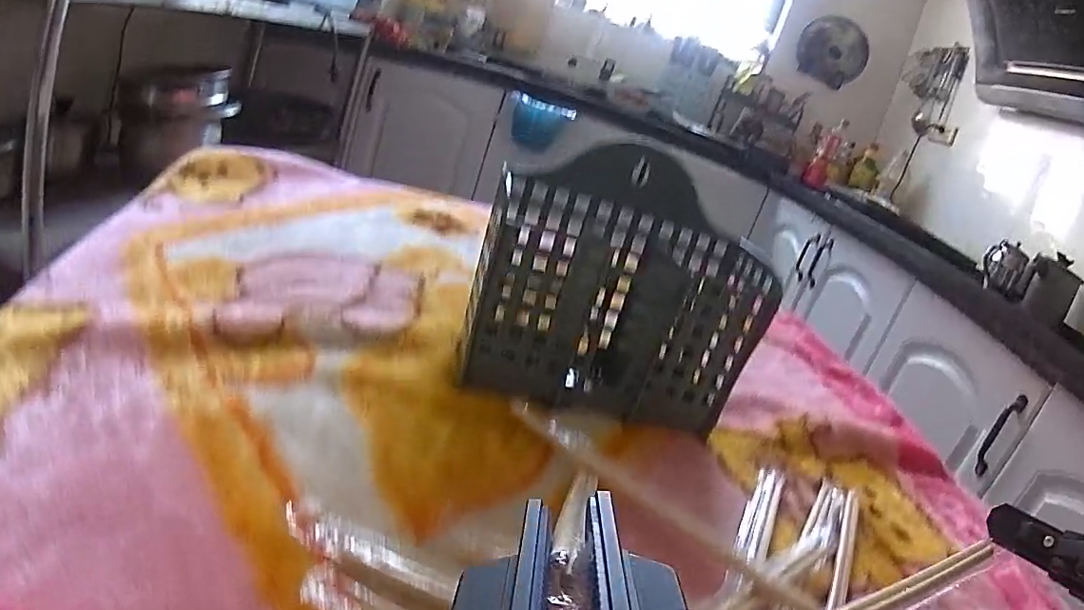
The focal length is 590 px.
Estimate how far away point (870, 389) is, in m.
0.602
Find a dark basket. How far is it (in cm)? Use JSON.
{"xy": [609, 300], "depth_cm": 33.3}
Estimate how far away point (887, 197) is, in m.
1.693
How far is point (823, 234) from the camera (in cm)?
127.2
